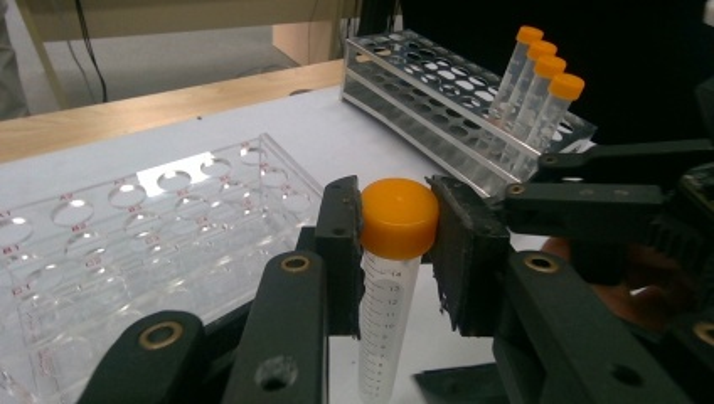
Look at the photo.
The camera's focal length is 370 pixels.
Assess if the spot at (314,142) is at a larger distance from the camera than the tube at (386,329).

yes

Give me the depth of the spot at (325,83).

The estimated depth of the spot at (325,83) from the camera is 51.2 cm.

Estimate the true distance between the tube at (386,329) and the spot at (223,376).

The direct distance between the tube at (386,329) and the spot at (223,376) works out to 6.2 cm.

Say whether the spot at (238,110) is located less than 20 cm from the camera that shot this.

no

